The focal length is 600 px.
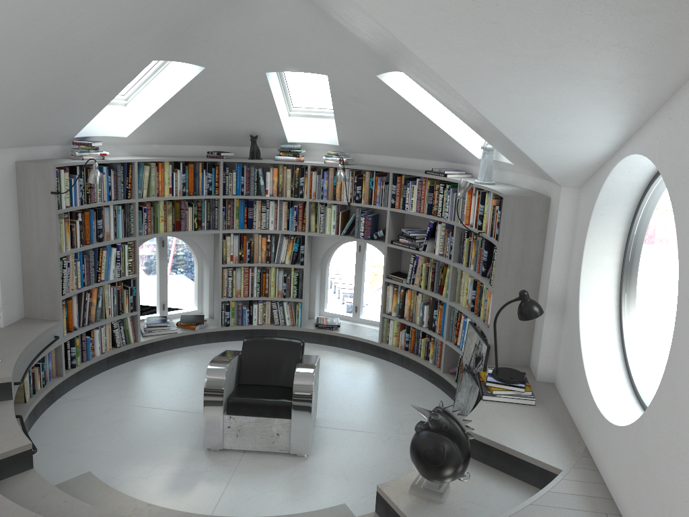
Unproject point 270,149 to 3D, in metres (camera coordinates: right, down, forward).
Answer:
(-0.84, -1.03, 6.74)

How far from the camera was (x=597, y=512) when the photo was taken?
3.01m

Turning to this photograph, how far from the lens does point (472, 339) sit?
5.10 meters

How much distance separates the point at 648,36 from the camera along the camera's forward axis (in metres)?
2.33

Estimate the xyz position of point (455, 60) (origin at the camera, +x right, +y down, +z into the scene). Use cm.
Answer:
(50, -80, 265)

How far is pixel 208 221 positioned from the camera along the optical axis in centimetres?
645

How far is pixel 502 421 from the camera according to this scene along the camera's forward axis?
387cm

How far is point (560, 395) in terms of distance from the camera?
14.1 ft

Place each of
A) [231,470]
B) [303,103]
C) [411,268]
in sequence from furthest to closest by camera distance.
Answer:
[303,103] → [411,268] → [231,470]

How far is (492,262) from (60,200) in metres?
3.68

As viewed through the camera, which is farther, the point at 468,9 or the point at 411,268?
the point at 411,268

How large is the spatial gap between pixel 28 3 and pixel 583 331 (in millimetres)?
3735

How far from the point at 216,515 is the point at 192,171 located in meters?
3.51

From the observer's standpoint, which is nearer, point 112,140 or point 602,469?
point 602,469

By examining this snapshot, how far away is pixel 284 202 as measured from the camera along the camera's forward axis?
6.60 metres

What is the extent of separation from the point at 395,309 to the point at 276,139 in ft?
7.45

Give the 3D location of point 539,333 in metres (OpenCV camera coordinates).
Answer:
(1.48, 0.70, 4.51)

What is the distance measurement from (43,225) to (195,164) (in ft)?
5.52

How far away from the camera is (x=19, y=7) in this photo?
2925mm

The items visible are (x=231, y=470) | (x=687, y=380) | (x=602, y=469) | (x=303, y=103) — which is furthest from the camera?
(x=303, y=103)

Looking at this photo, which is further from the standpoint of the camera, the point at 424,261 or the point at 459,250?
the point at 424,261

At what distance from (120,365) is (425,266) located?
3.22m

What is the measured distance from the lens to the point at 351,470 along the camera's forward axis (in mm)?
4440
